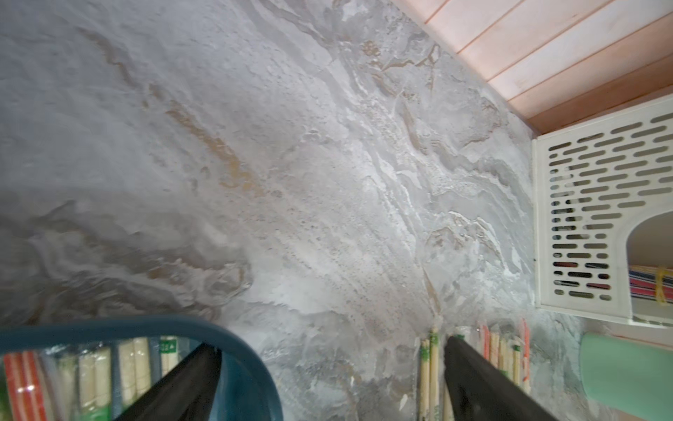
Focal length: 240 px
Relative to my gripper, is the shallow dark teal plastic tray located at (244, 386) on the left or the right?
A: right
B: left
B
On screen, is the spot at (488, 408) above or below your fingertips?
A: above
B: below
B
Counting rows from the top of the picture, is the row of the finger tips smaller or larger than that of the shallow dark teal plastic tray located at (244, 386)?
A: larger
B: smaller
B
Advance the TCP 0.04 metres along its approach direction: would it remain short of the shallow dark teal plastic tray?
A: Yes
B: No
B
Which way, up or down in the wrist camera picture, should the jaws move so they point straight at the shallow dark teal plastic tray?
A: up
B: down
B
